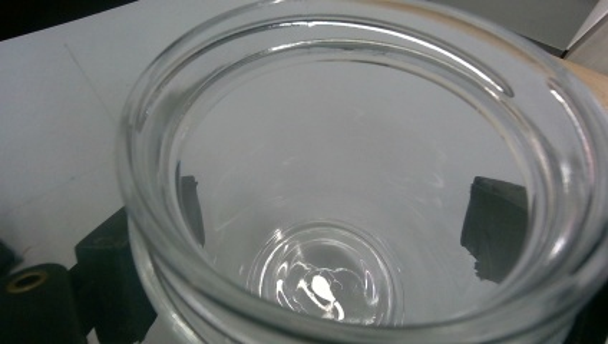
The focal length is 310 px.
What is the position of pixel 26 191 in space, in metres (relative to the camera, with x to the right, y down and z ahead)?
(-0.189, 0.013, 0.211)

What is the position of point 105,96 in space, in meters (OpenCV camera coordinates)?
(-0.174, -0.066, 0.272)

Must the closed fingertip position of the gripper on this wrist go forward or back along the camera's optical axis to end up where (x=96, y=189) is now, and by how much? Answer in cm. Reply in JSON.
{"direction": "forward", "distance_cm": 9.8}

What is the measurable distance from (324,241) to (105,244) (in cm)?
14.4

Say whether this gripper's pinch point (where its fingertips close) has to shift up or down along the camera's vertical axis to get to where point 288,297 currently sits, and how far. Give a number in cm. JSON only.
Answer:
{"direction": "down", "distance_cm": 6.4}

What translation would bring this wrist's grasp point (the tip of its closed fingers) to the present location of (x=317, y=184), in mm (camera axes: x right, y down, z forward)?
(1, 2, 110)

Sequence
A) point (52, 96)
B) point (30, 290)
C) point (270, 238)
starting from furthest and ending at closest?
point (52, 96) → point (270, 238) → point (30, 290)

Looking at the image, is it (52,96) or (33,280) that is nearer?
(33,280)

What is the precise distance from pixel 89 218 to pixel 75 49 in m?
0.221

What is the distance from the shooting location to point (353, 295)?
0.569 ft

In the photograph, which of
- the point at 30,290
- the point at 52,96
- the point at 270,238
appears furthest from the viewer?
the point at 52,96

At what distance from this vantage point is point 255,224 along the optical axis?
0.205 meters

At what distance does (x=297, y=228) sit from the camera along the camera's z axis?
0.660 feet

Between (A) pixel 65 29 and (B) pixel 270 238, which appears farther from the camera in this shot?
(A) pixel 65 29

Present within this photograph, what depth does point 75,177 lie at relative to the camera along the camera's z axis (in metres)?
0.218

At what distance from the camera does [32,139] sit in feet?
0.792

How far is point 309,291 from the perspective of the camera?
0.576 ft

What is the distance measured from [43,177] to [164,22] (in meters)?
0.222

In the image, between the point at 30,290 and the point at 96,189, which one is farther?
the point at 96,189

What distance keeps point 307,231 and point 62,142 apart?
202 mm

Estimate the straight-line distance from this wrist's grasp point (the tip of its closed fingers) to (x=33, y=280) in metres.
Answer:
0.082

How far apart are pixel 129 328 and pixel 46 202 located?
0.647ft

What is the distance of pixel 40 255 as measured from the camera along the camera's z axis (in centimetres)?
18.2

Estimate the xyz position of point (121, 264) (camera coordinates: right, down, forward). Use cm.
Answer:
(-3.6, 1.8, 6.1)

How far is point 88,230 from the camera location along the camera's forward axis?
19.2 cm

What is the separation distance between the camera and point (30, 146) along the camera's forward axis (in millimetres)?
237

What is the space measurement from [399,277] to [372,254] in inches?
0.79
